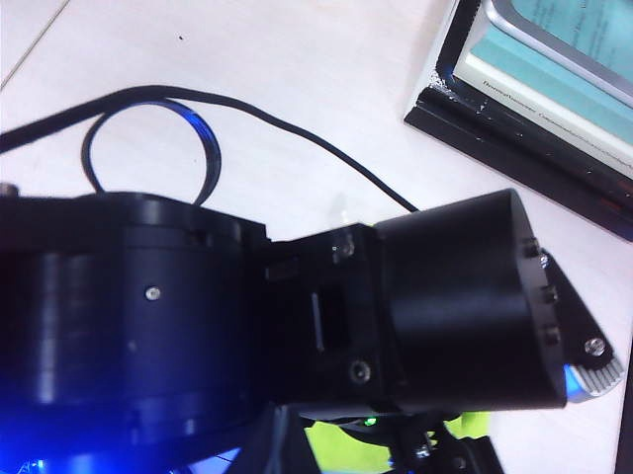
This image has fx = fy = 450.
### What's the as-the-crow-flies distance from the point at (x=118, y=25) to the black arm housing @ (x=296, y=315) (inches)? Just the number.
15.6

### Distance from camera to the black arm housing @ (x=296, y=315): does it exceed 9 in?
No

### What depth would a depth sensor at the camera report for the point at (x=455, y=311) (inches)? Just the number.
4.0

